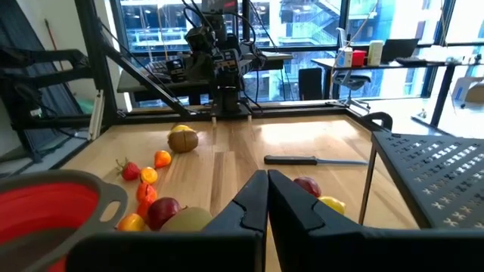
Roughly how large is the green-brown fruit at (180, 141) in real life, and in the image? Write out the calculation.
Real size ≈ 6.4 cm
Opposite edges: (168, 141), (197, 141)
Apparent size = 197 − 168 = 29 px
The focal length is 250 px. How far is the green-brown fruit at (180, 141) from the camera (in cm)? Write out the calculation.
Depth = focal length × real size ÷ apparent size = 250 × 6.4 ÷ 29 = 55.2 cm
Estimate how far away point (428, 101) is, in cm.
372.9
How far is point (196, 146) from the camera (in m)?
0.564
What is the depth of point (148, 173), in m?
0.427
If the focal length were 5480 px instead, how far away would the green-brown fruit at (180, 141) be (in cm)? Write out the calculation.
Depth = focal length × real size ÷ apparent size = 5480 × 6.4 ÷ 29 = 1209.4 cm
